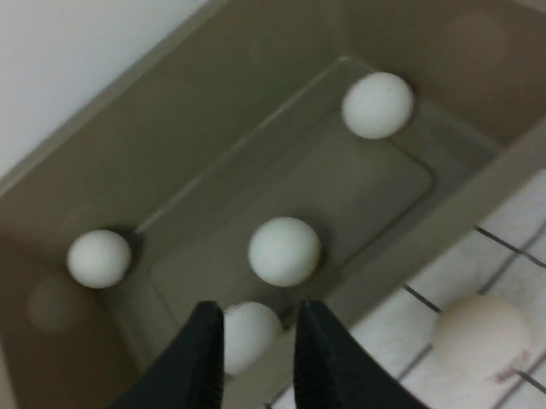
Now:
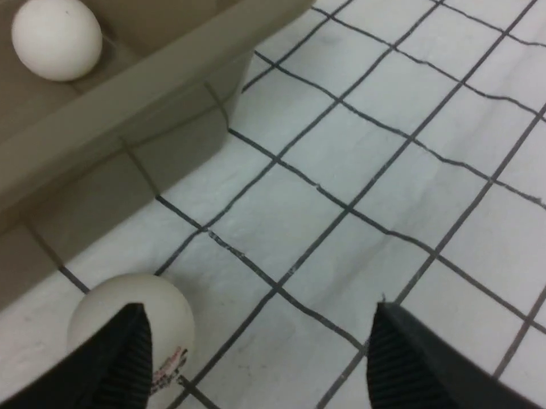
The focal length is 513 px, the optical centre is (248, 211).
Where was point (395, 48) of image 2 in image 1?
out of view
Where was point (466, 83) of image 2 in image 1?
out of view
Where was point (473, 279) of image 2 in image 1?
out of view
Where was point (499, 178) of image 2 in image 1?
out of view
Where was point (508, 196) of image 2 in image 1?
out of view
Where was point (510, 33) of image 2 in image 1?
out of view
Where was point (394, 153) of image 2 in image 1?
out of view
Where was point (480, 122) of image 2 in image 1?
out of view
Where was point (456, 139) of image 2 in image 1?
out of view
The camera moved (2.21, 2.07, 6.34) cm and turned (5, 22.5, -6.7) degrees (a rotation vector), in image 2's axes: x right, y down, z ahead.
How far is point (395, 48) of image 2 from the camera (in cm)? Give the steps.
Match in image 1: out of view, so can't triangulate
Depth ≈ 27.8 cm
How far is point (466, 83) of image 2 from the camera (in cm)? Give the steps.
Match in image 1: out of view, so can't triangulate
Depth ≈ 26.2 cm
